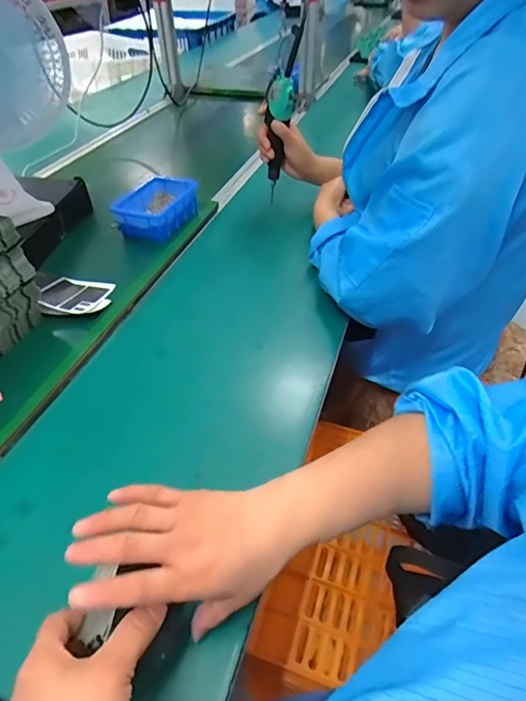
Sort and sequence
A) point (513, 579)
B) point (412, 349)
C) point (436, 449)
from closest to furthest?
point (513, 579) < point (436, 449) < point (412, 349)

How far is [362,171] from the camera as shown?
63.9 centimetres

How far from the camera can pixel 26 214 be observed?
0.685 m

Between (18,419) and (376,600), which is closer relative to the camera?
(18,419)

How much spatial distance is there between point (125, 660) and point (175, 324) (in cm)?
43.5

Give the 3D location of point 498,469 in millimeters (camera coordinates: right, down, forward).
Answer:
(170, 86, 325)

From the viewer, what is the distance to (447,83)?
1.492 ft

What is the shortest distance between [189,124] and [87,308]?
1050 mm

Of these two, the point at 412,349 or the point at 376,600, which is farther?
the point at 412,349

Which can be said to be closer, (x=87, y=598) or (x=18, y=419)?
(x=87, y=598)

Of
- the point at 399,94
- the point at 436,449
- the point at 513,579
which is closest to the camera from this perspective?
the point at 513,579

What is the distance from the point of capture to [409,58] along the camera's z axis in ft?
2.097

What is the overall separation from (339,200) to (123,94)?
110.5 centimetres

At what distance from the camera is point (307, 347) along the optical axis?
25.13 inches

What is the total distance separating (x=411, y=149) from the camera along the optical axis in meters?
0.491

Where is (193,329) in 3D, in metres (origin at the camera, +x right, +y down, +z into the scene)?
(-0.101, -0.031, 0.651)

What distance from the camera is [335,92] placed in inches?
50.70

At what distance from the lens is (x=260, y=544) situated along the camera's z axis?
0.317 m

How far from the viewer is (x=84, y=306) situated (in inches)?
24.19

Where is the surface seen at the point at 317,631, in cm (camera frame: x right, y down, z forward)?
(7.5, 38.8, 62.1)

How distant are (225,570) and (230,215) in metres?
0.672

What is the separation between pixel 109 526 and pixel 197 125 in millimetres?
1456

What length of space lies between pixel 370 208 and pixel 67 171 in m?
1.003
